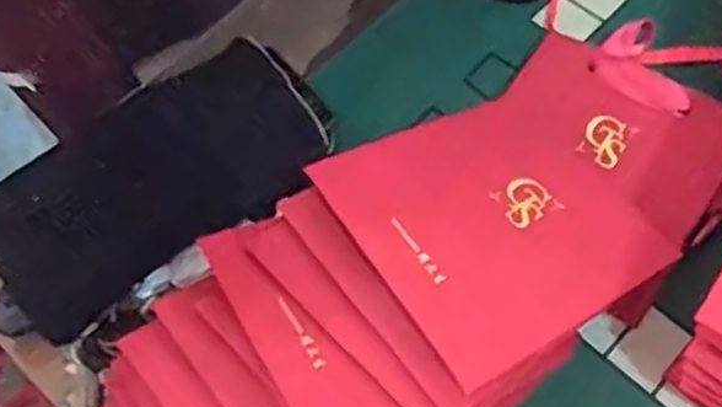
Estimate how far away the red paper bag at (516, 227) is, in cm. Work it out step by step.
Endpoints: (384, 280), (631, 129)
True size ≈ 14.9 cm
Size in the image = √((631 - 384)² + (280 - 129)²) = 289 px
Focal length ≈ 790 px
Depth = focal length × true size / size in the image = 790 × 14.9 / 289 = 40.7 cm
